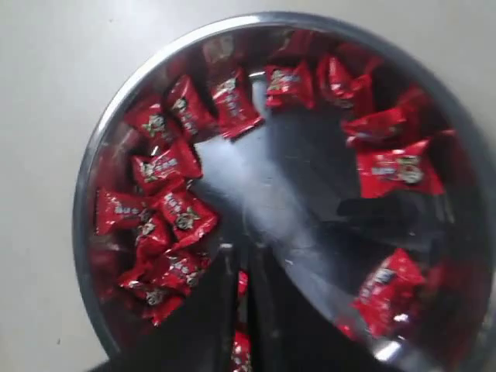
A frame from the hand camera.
How far is the bowl at x=80, y=211 from where the fingertips are? Tell me briefly. -> Looks like 15.4 cm.
Side offset from my fingertips to the candies at x=167, y=167? Tell me briefly. -> Around 5.0 cm left.
Ignoring left-right and up-down, how far ahead of the fingers along the approach axis is the candies at x=167, y=167? Tell me briefly. -> Around 13.2 cm forward.
